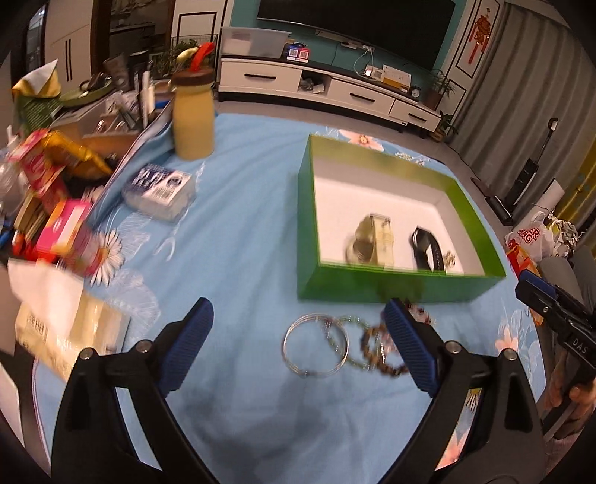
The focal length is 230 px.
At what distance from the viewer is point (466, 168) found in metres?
1.91

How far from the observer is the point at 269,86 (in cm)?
144.2

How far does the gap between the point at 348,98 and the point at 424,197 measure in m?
1.61

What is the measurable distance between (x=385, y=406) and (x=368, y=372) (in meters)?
0.04

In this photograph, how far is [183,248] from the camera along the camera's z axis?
0.726ft

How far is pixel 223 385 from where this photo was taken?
152mm

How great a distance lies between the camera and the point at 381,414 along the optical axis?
156 mm

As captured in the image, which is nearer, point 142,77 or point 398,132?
point 142,77

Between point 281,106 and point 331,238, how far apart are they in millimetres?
1693

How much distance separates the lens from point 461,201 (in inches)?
12.33

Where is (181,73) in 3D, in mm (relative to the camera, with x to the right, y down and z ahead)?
(-159, -222, 223)

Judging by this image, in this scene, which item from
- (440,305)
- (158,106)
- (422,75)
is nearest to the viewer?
(440,305)

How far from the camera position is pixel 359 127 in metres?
1.69

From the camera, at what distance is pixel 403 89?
165.6cm

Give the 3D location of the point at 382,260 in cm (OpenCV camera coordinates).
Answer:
(7.9, 2.2, 20.1)

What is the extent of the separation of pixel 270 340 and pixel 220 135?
352mm

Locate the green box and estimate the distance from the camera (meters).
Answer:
[373,287], 0.194 meters

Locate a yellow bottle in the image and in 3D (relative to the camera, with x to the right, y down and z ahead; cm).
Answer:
(194,119), at (-14.8, -16.6, 27.3)
